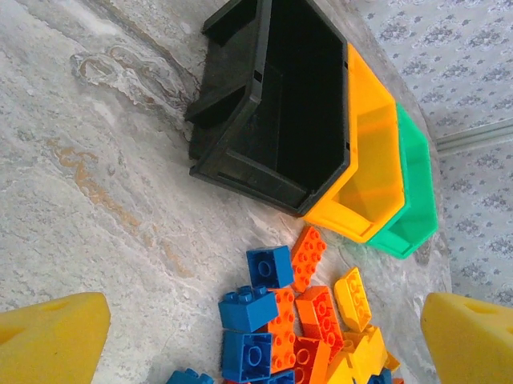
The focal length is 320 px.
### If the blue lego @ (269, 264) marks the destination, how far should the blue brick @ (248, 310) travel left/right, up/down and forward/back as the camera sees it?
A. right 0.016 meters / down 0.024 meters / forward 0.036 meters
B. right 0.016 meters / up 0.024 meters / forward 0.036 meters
B. right 0.016 meters / up 0.024 meters / forward 0.036 meters

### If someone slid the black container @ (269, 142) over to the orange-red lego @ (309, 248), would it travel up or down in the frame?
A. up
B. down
B. down

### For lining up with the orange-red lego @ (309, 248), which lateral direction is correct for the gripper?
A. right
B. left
A. right

